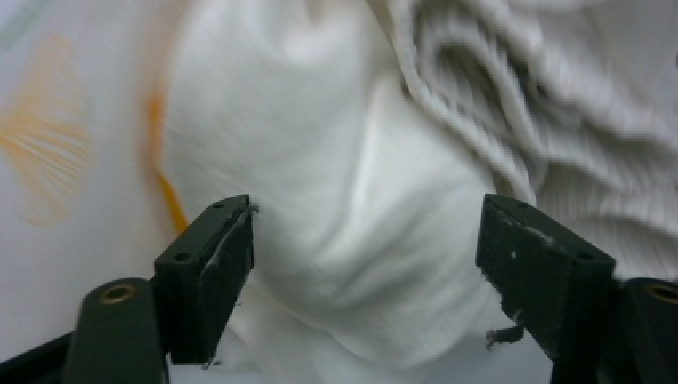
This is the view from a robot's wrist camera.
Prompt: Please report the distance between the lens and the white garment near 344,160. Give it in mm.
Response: Maybe 102 mm.

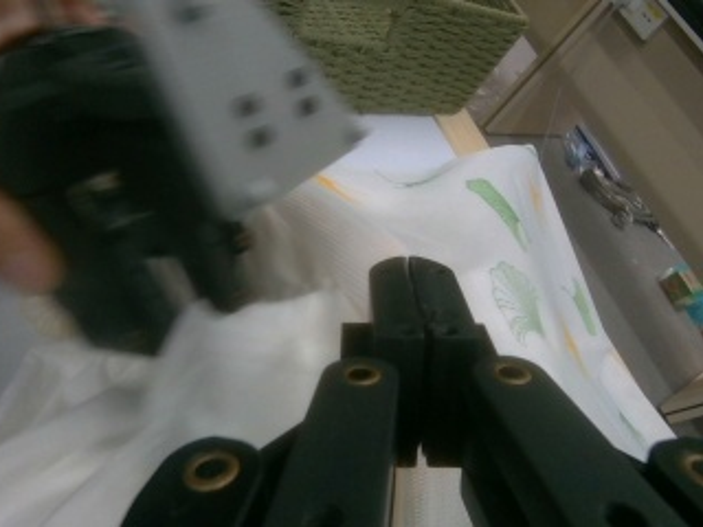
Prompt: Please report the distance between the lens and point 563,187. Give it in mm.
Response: Maybe 2015 mm.

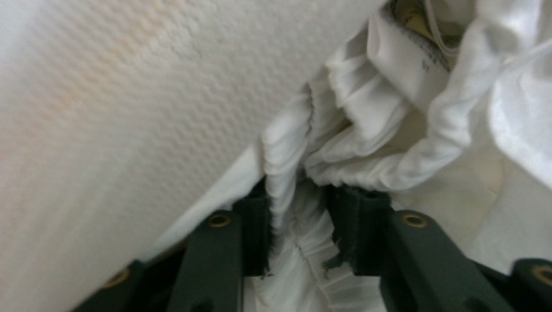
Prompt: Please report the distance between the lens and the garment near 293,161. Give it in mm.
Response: Maybe 81 mm.

